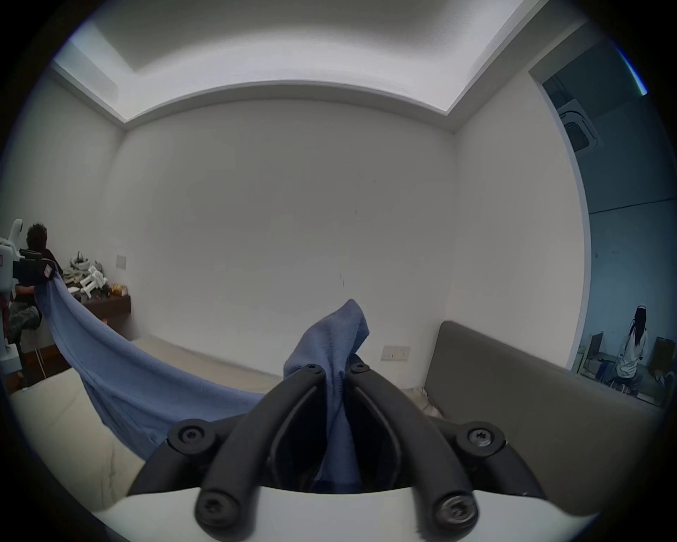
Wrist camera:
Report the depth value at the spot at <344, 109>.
About 109.2 centimeters.
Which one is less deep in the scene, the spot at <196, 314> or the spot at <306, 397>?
The spot at <306, 397>.
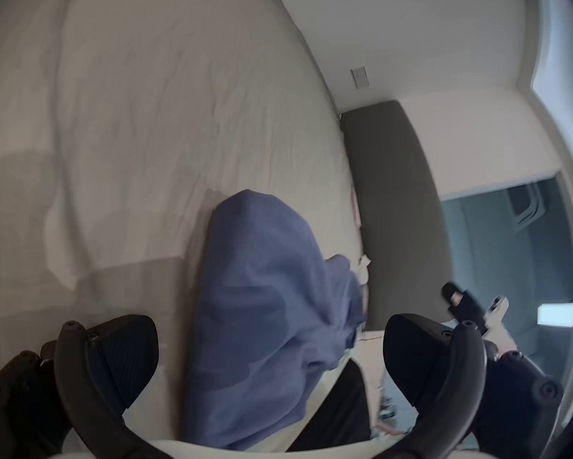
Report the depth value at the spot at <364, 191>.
About 117.5 centimeters.
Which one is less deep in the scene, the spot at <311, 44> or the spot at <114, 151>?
The spot at <114, 151>.
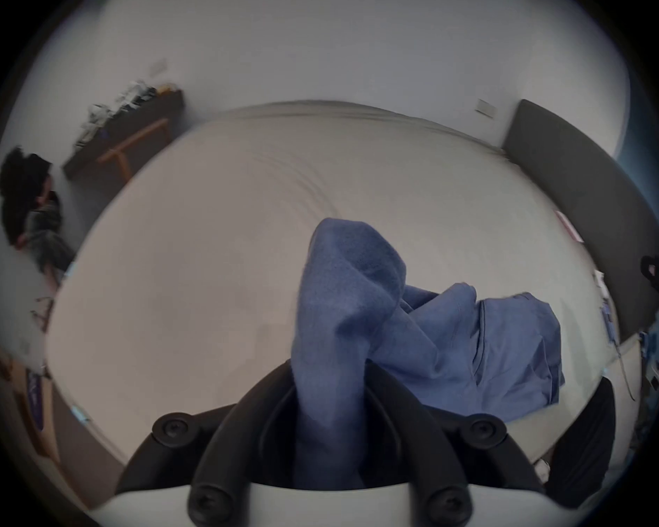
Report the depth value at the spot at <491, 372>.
About 17.1 centimeters.
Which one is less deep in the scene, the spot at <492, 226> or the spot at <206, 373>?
The spot at <206, 373>.
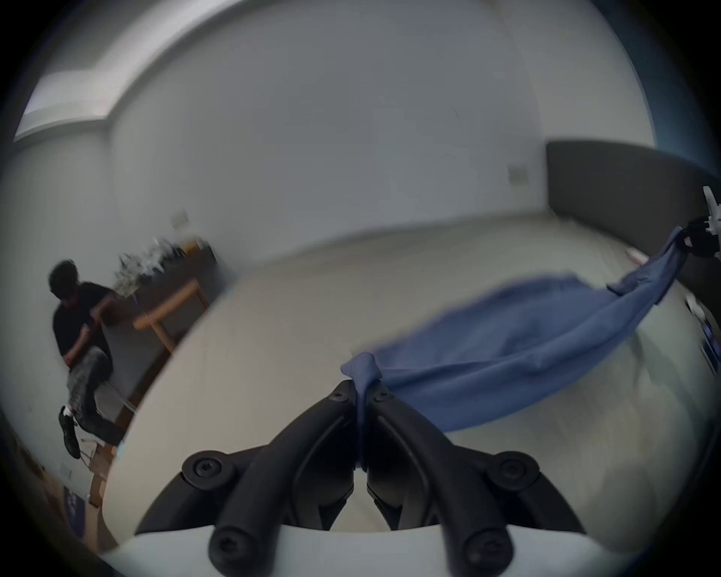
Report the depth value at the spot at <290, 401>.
About 35.1 centimeters.
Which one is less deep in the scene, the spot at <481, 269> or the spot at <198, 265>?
The spot at <481, 269>.
